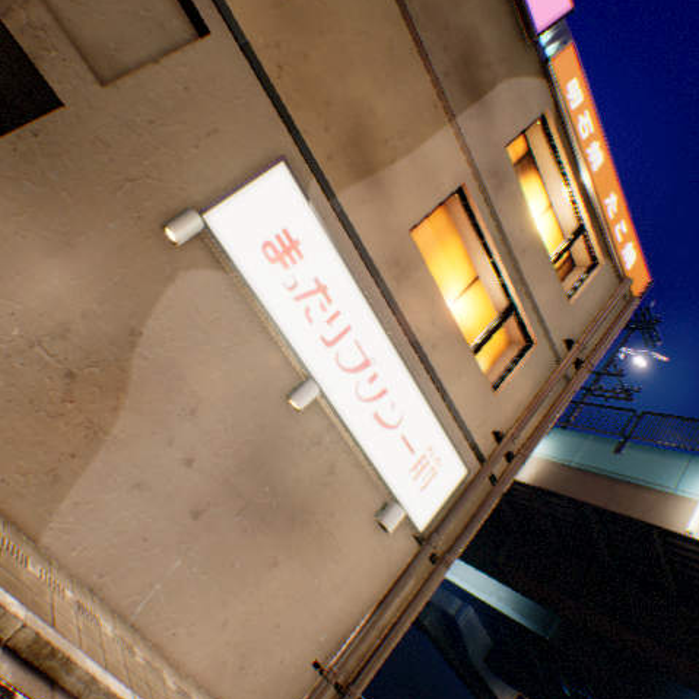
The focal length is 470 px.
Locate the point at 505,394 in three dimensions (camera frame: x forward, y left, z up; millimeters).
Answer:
(9509, -3056, -897)

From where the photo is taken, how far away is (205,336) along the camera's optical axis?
596cm

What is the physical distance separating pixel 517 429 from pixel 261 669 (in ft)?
19.5

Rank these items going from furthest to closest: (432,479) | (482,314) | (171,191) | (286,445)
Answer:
1. (482,314)
2. (432,479)
3. (286,445)
4. (171,191)

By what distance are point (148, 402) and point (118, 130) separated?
3.23 m

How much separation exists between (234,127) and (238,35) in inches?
47.2

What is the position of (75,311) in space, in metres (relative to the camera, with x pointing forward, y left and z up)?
(5.08, 3.12, 0.43)

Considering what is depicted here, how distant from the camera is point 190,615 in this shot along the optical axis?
6036 millimetres

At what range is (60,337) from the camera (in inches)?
197

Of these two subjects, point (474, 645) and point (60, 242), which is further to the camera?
point (474, 645)

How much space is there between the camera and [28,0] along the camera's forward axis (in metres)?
4.68

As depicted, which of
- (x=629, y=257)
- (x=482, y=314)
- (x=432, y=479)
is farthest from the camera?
(x=629, y=257)

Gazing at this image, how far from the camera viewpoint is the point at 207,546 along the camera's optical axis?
613 cm

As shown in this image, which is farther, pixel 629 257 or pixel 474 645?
pixel 474 645

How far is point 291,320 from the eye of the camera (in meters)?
6.41

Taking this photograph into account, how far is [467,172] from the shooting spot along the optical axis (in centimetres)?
859

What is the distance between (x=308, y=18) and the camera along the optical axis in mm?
6595

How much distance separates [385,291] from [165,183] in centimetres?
368

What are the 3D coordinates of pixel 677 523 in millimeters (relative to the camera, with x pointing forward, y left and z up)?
(12690, -8368, -4458)

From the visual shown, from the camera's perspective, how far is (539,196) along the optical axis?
1075cm

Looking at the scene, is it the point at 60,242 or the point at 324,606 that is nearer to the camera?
the point at 60,242

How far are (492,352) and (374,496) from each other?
167 inches

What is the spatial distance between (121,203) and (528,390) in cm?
826
